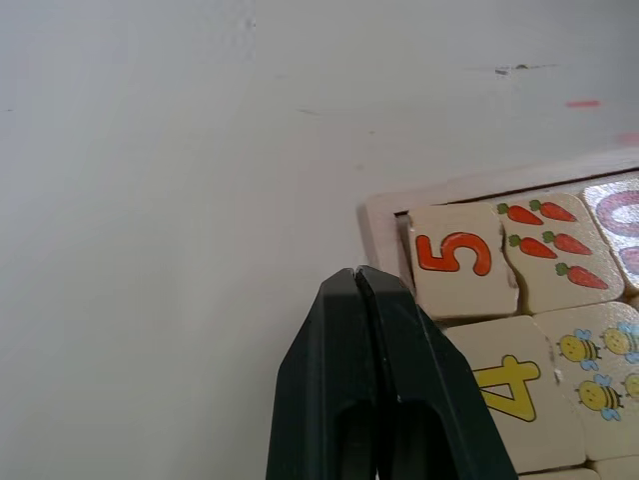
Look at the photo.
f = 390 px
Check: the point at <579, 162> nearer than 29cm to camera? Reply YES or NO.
YES
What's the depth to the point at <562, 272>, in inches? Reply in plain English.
Measured from the camera, the point at <562, 272> is 4.4in away.
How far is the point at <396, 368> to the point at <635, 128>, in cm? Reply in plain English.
The point at <635, 128> lies at a distance from the point at <396, 368> of about 13.6cm.
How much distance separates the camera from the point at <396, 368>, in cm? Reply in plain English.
The z-distance from the camera to the point at <396, 368> is 6.2cm.
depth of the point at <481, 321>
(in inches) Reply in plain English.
The point at <481, 321> has a depth from the camera of 4.3in.
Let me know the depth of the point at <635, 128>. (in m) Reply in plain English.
The point at <635, 128> sits 0.135m from the camera.
